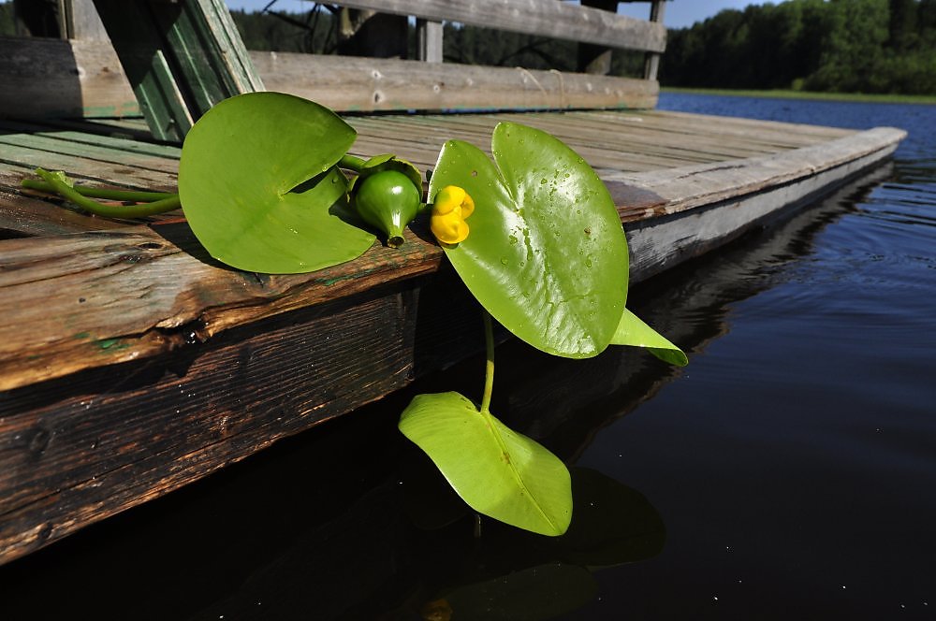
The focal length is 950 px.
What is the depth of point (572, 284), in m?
0.687
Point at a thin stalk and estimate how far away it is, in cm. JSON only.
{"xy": [104, 192], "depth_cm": 67.6}
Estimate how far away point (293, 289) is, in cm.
59.7
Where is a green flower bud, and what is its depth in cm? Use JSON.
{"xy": [387, 202], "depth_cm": 64.8}
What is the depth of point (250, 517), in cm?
66.3
